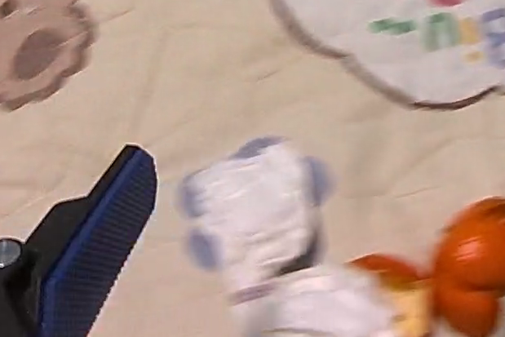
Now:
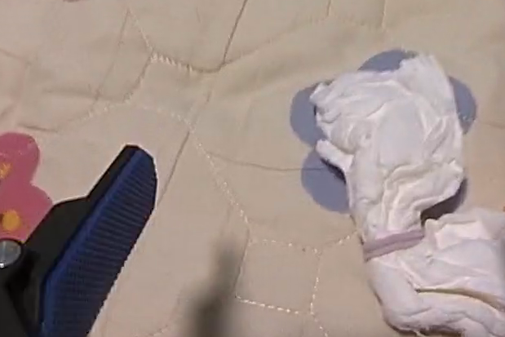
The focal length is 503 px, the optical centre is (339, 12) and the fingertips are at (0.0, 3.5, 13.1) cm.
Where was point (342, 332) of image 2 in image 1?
out of view
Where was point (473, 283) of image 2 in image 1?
[310, 324]
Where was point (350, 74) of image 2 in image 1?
[222, 162]
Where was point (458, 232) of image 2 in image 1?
[305, 283]
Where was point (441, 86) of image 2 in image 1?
[290, 168]
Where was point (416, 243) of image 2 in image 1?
[269, 293]
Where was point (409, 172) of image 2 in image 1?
[263, 238]
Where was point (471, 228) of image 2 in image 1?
[315, 281]
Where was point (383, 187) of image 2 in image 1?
[243, 250]
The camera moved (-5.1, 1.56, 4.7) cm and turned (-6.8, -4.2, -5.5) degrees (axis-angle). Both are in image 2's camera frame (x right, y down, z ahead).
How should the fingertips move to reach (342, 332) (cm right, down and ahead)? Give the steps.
Match in image 1: out of view, so can't triangulate
Depth by eye: about 14.8 cm
Right of the camera: about 0.1 cm
Down from the camera: about 11.0 cm
From the fingertips = (right, down, depth) - fingertips = (0.1, 11.0, 14.8) - (0.0, 3.5, 13.1) = (0.1, 7.5, 1.7) cm
Between the fingers? no
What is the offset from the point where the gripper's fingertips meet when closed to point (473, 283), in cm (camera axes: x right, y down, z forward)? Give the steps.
Match in image 1: (310, 324)
Lens distortion: too large to triangulate
Depth by eye: about 13.6 cm
Right of the camera: about 4.2 cm
Down from the camera: about 8.4 cm
From the fingertips = (right, down, depth) - fingertips = (4.2, 8.4, 13.6) - (0.0, 3.5, 13.1) = (4.2, 4.9, 0.5) cm
Between the fingers? no
